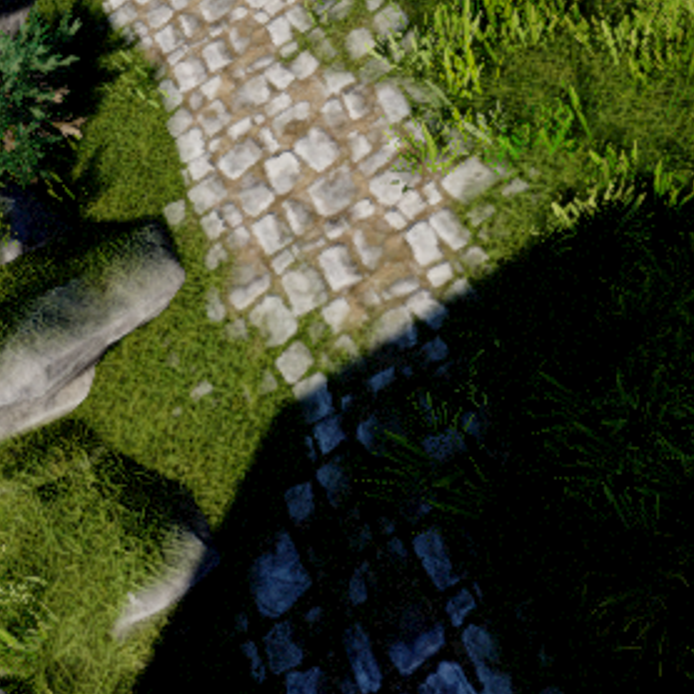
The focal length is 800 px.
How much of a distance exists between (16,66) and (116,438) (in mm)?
3748

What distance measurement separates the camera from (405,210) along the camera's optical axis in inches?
237

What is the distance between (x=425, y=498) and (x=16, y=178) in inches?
203

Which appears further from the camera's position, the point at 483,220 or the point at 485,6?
the point at 485,6

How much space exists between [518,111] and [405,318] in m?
1.85

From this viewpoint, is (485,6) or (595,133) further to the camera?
(485,6)

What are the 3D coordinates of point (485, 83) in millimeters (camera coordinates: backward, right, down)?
(-6138, 1104, -2126)

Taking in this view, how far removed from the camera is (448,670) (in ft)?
15.9

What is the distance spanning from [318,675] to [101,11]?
683cm

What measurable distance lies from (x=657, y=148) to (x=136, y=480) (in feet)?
14.5

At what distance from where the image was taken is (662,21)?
569 centimetres

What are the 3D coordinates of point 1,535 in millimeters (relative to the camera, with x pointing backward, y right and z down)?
(-6153, -2572, 1336)

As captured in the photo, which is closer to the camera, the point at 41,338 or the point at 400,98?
the point at 41,338

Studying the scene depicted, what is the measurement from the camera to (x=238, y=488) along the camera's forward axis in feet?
18.9

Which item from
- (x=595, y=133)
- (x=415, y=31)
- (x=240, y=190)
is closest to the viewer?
(x=595, y=133)

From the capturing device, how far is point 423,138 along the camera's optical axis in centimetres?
616

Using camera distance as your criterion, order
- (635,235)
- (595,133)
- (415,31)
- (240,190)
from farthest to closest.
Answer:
1. (240,190)
2. (415,31)
3. (595,133)
4. (635,235)

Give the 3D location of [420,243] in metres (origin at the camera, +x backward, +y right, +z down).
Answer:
(-5.89, 0.54, -0.81)

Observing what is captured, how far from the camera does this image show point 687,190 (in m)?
5.31

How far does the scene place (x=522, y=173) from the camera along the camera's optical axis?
5778mm

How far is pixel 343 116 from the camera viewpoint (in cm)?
653

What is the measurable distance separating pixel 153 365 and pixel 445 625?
9.56ft

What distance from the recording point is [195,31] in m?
7.53
